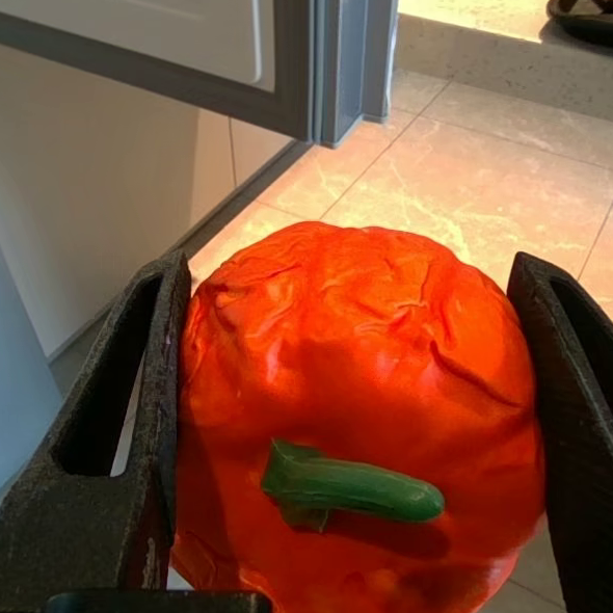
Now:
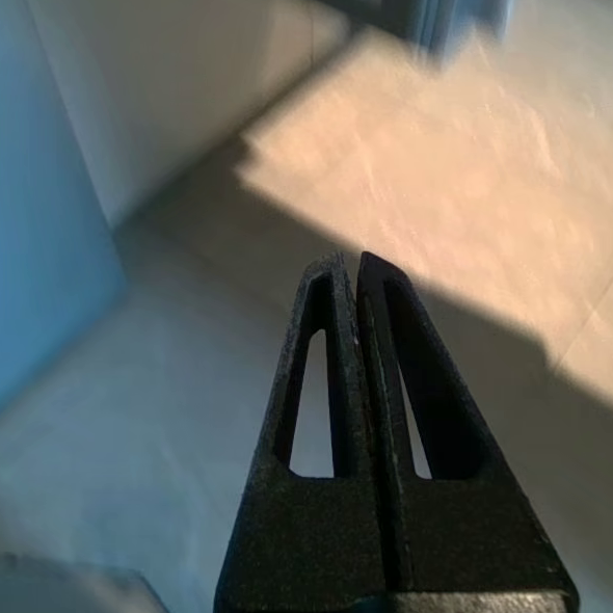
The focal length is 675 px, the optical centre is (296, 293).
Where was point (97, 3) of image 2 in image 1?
[27, 142]
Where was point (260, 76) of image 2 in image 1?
[191, 198]
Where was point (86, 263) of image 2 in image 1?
[24, 393]
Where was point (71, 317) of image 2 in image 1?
[9, 451]
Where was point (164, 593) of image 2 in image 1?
out of view
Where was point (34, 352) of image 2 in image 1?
out of view
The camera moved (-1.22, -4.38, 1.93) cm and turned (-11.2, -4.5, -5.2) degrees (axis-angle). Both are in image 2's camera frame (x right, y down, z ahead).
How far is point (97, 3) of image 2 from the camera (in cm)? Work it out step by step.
In image 1: (27, 142)
Lens distortion: small
Without the rotation = (27, 142) rotated by (11.2, 4.5, 5.2) degrees = (92, -21)
Parallax in y = -21 - 3 = -24 px
Pixels from centre = -21 - 293 = -314 px
Depth = (focal length * move down - pixels from centre * move ahead) / parallax = (675 * (-4.38) - (-314) * 1.93) / (-24) = (-2956.5 - (-606.02)) / (-24) = -2350.48 / (-24) = 97.9 cm
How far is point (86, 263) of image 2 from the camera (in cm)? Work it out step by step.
In image 1: (24, 393)
Lens distortion: small
Without the rotation = (24, 393) rotated by (11.2, 4.5, 5.2) degrees = (84, 238)
Parallax in y = 238 - 263 = -25 px
Pixels from centre = 238 - 293 = -55 px
Depth = (focal length * move down - pixels from centre * move ahead) / parallax = (675 * (-4.38) - (-55) * 1.93) / (-25) = (-2956.5 - (-106.15)) / (-25) = -2850.35 / (-25) = 114.0 cm
